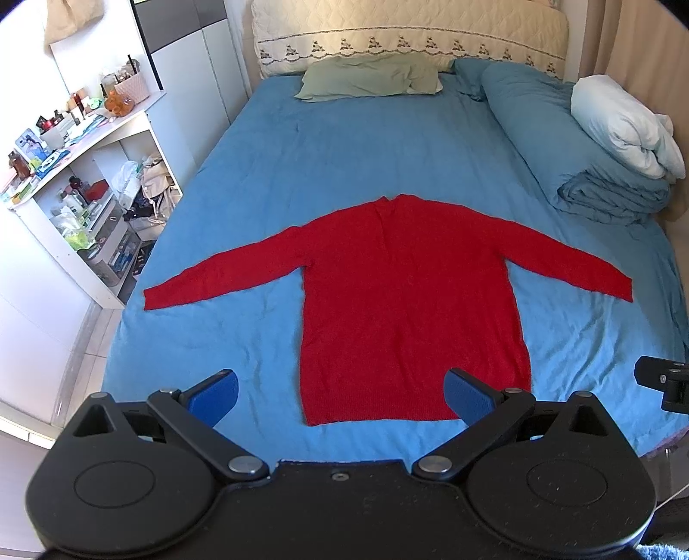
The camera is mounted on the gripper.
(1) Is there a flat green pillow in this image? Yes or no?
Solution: Yes.
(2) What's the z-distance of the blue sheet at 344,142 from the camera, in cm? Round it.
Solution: 100
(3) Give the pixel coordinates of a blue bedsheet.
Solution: 344,172
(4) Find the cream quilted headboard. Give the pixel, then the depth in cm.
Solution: 409,34, 124 cm
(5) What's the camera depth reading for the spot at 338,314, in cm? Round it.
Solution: 63
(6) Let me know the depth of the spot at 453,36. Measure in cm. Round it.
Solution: 119
